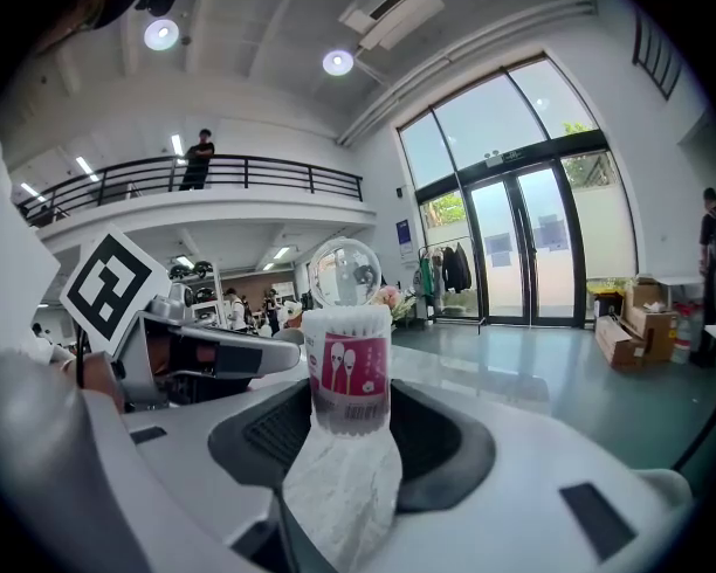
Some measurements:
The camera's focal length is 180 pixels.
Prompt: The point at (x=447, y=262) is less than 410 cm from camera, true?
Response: yep

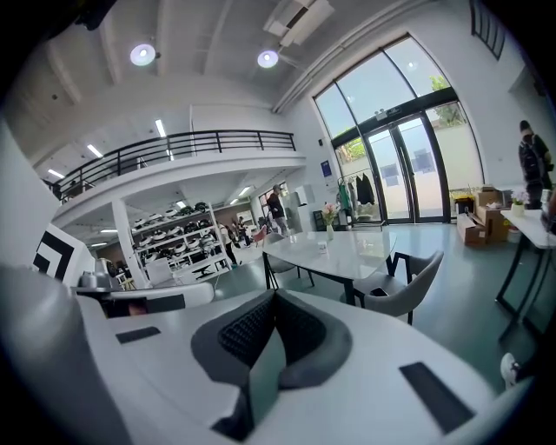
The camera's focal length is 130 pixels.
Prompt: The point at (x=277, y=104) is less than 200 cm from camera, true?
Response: nope

